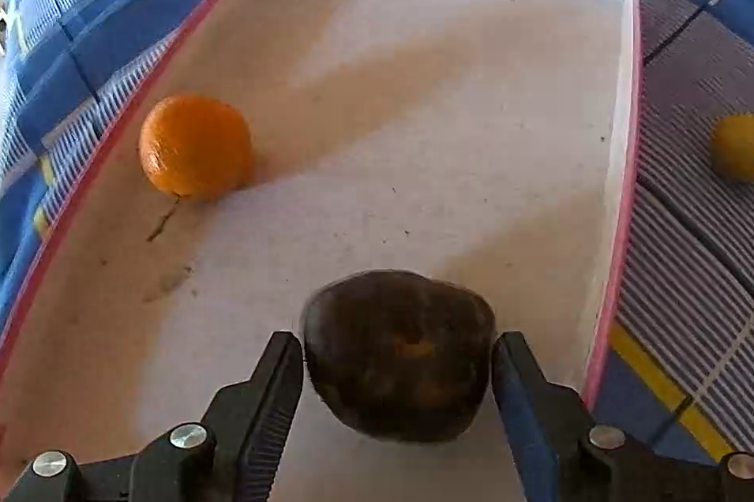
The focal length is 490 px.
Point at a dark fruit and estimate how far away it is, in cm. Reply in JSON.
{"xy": [395, 344], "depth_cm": 11.0}
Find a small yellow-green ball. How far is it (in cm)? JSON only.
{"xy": [742, 144], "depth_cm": 13.3}
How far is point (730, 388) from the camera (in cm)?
11.9
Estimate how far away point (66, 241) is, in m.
0.16
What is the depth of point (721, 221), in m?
0.14
